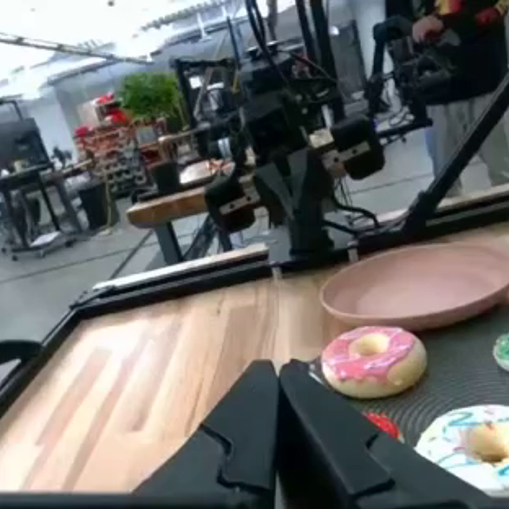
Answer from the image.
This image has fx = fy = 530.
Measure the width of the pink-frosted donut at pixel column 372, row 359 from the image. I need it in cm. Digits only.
8.0

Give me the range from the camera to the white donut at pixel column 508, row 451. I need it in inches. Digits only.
11.4

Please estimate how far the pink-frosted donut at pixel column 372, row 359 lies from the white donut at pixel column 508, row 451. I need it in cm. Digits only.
13.9

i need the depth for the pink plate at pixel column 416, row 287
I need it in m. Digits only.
0.578

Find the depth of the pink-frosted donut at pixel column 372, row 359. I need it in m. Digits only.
0.418

